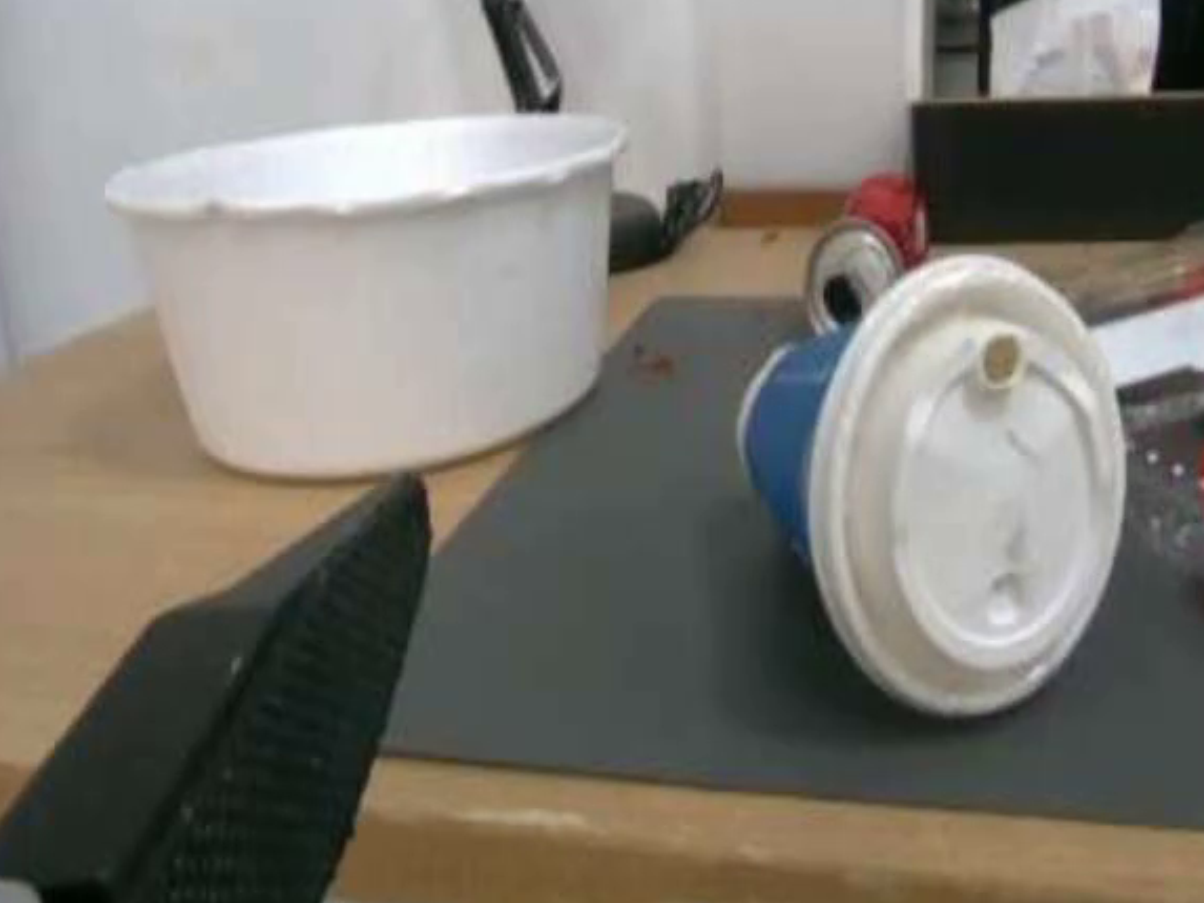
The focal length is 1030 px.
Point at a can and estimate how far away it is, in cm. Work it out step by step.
Position in the image: (931, 448)
Endpoints: (812, 571), (1116, 403)
Size in the image = √((1116 − 812)² + (571 − 403)²) = 347 px
True size ≈ 8.7 cm
Depth = focal length × true size / size in the image = 1030 × 8.7 / 347 = 25.8 cm
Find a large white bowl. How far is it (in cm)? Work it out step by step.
Position in the image: (379, 295)
Endpoints: (160, 322), (607, 273)
Size in the image = √((607 − 160)² + (322 − 273)²) = 450 px
True size ≈ 18.1 cm
Depth = focal length × true size / size in the image = 1030 × 18.1 / 450 = 41.4 cm
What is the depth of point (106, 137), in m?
0.958
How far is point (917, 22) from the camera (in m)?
0.809
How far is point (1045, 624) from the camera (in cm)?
25.8
